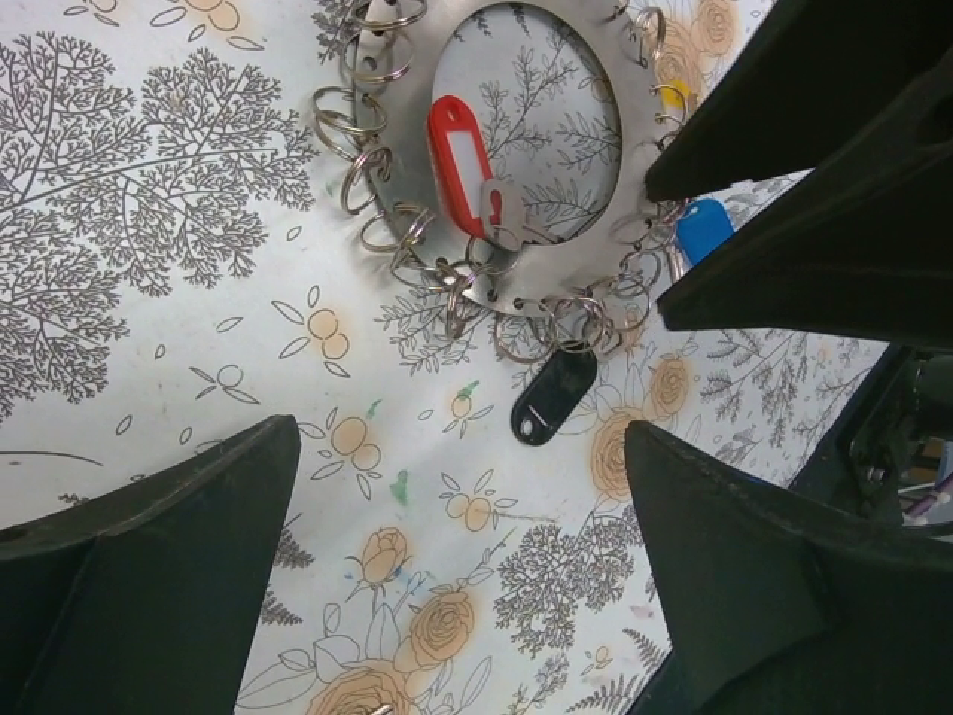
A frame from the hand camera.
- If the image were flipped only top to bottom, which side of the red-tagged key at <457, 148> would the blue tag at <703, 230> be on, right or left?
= right
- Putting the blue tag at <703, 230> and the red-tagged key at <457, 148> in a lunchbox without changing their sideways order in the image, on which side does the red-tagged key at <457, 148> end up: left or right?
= left
